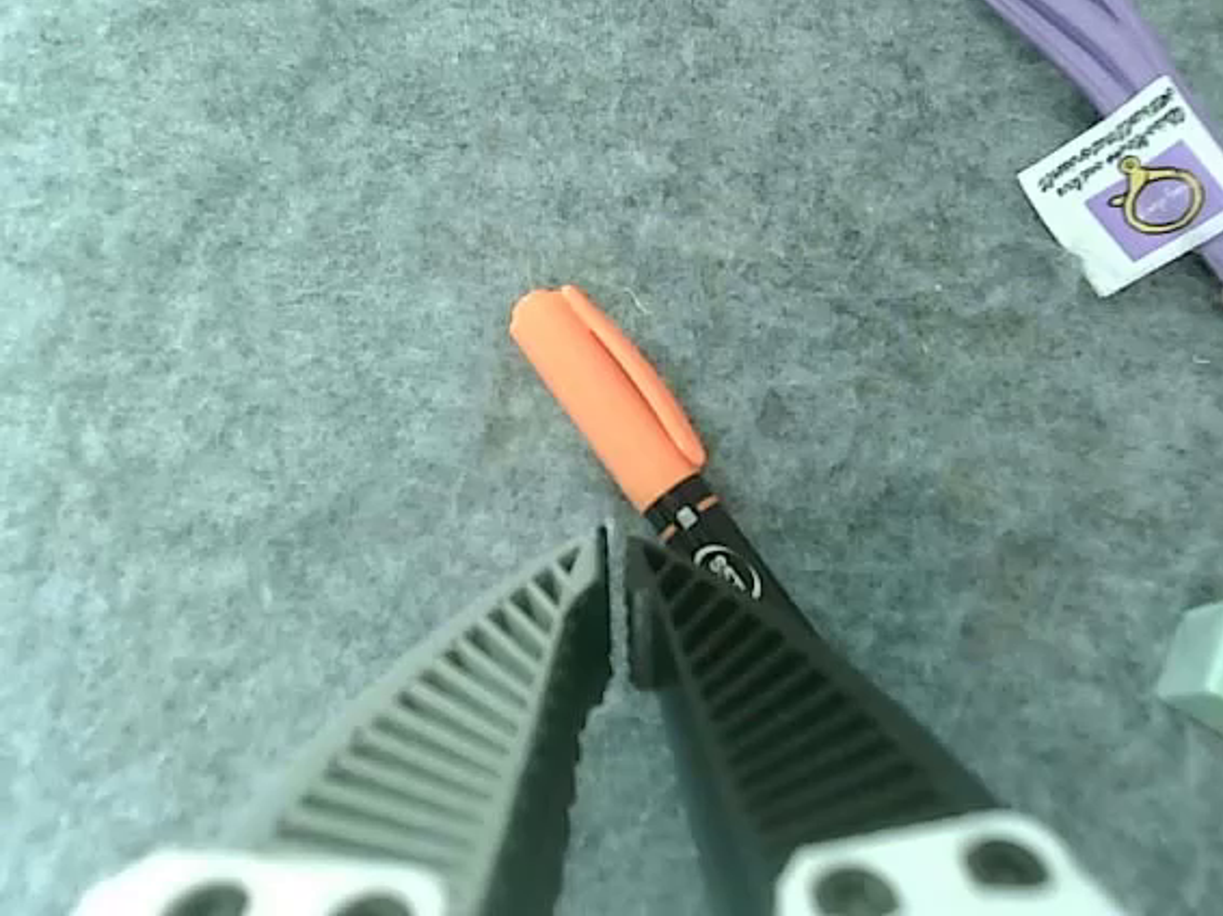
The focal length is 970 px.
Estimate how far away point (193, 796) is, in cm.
14.1
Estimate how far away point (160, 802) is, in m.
0.14
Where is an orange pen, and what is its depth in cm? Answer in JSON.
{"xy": [627, 413], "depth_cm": 15.3}
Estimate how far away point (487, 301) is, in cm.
17.2
